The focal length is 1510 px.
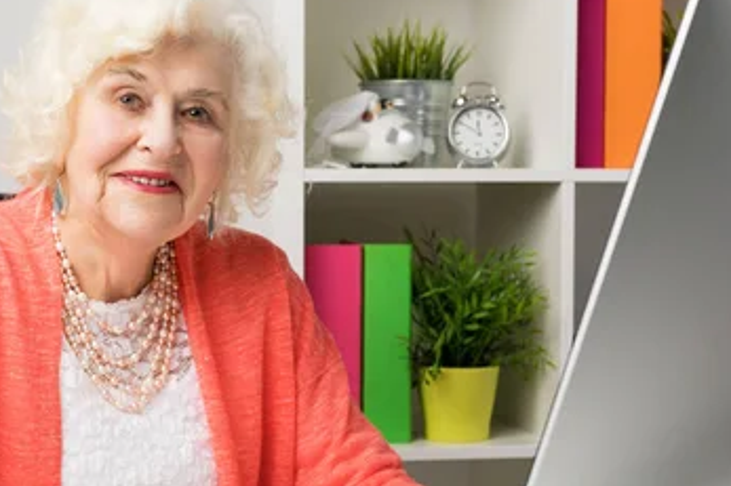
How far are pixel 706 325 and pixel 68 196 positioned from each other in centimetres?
107

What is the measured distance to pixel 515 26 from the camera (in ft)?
9.03

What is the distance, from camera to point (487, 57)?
2882 mm

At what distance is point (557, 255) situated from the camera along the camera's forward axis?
2591 millimetres

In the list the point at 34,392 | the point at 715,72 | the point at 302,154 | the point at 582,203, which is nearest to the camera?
the point at 715,72

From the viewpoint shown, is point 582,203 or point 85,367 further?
point 582,203

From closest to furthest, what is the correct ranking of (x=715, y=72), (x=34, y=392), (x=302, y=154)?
(x=715, y=72) < (x=34, y=392) < (x=302, y=154)

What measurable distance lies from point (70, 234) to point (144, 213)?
0.44ft

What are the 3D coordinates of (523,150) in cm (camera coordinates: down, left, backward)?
(-16, -28, -273)

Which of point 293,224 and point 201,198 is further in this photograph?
point 293,224

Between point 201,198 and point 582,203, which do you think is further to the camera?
point 582,203

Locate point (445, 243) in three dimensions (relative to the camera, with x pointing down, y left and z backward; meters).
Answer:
(0.00, -0.14, -2.64)

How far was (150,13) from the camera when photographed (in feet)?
5.60

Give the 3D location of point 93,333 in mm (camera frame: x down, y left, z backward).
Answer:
(108, 325, -1789)

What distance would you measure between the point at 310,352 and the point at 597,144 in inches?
35.9

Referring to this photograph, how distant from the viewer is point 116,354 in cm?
180

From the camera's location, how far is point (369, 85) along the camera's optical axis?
8.60ft

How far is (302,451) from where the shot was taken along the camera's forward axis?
6.06ft

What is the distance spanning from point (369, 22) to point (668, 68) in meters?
2.07

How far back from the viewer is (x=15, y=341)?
5.65ft

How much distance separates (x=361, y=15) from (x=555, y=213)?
57 centimetres

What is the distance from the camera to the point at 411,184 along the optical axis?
115 inches

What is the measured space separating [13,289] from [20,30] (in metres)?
1.09
